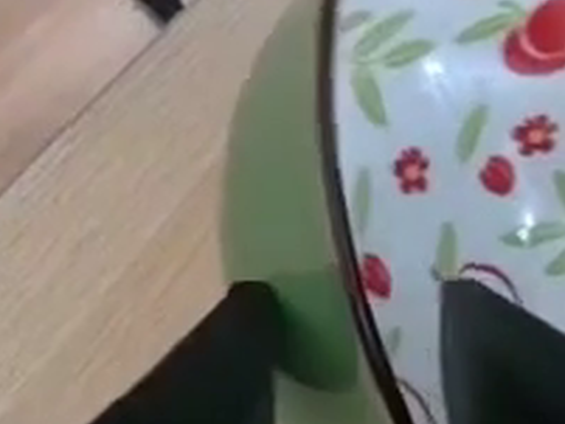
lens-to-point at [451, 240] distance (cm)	16.2
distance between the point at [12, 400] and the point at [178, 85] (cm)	7.7
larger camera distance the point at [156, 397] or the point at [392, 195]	point at [392, 195]
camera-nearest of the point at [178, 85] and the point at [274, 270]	point at [274, 270]
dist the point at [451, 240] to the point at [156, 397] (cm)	9.5
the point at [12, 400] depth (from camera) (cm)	18.1
